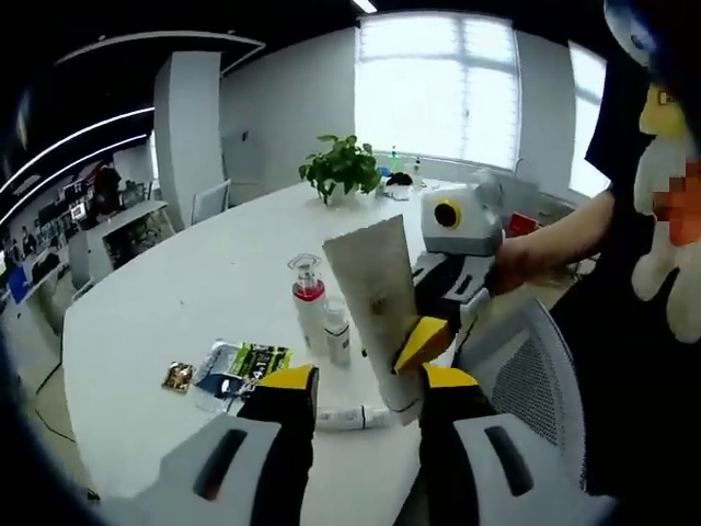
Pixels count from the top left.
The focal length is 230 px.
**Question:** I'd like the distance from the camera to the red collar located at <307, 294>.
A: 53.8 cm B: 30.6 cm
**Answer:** B: 30.6 cm

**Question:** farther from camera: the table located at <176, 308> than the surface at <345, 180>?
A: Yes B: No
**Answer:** B: No

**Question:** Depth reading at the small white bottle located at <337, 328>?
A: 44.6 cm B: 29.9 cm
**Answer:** B: 29.9 cm

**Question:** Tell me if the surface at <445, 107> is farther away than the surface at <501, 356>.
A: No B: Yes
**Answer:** B: Yes

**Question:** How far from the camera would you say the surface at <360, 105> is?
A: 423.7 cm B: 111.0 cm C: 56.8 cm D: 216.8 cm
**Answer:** D: 216.8 cm

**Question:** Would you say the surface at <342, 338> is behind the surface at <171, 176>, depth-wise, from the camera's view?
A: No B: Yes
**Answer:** A: No

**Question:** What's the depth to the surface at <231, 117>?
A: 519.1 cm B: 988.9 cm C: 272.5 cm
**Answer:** C: 272.5 cm

